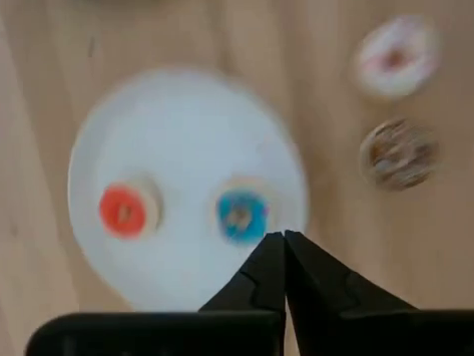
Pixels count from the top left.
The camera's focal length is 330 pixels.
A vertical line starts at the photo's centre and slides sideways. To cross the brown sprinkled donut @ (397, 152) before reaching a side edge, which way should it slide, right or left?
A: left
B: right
B

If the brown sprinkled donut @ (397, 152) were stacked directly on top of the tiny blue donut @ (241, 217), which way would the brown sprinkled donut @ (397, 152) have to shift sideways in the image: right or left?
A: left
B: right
A

